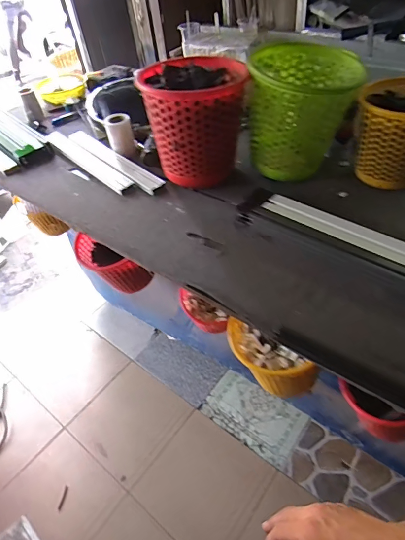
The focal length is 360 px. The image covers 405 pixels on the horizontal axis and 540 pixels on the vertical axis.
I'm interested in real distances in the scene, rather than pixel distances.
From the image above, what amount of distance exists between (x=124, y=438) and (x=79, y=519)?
1.102 feet

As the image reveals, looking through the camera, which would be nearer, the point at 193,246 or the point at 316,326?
the point at 316,326

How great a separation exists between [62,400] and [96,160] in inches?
51.72

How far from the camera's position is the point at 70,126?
1.36 m

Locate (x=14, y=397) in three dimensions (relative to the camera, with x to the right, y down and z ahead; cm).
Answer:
(-98.9, 66.8, 190.1)

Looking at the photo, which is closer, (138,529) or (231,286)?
(231,286)

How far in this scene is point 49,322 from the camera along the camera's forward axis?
225.3 centimetres

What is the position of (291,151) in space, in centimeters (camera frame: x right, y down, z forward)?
(21.2, -28.1, 86.0)

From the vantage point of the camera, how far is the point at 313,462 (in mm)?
1490

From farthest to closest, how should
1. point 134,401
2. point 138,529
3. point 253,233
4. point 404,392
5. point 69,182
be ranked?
point 134,401 → point 138,529 → point 69,182 → point 253,233 → point 404,392

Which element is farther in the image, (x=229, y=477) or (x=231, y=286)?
(x=229, y=477)

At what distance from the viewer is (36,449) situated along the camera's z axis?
1.68m

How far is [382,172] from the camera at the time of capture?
0.86 meters

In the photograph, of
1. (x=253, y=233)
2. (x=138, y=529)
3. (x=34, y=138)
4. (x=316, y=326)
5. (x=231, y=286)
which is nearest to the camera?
(x=316, y=326)

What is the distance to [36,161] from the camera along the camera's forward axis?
3.881 feet

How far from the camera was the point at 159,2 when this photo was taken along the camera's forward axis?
2.14 metres

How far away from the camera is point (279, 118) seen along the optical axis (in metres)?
0.80

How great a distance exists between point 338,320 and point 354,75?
0.61m

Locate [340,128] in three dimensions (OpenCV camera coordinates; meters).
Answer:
(0.370, -0.379, 0.974)

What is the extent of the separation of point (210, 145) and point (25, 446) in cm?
164.2

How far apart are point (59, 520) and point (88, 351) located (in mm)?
816

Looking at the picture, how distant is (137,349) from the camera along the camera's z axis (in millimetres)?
2010

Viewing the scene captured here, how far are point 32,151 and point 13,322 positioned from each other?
1.46 metres
